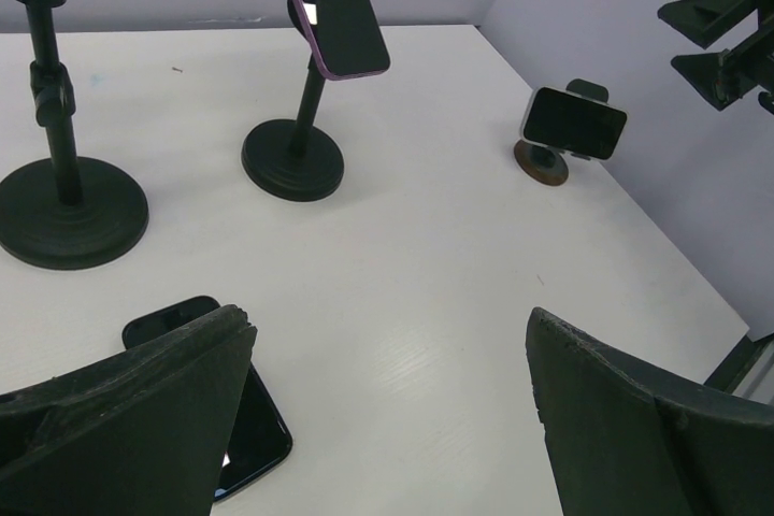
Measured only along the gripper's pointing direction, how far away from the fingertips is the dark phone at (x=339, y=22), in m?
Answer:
around 0.28 m
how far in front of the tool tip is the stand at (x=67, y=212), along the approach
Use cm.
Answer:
around 19 cm
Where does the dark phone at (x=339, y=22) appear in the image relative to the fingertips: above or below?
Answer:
above
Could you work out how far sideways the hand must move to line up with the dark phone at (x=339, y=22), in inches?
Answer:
2 in to the left
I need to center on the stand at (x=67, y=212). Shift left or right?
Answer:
left
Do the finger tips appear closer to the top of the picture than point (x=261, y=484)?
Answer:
yes
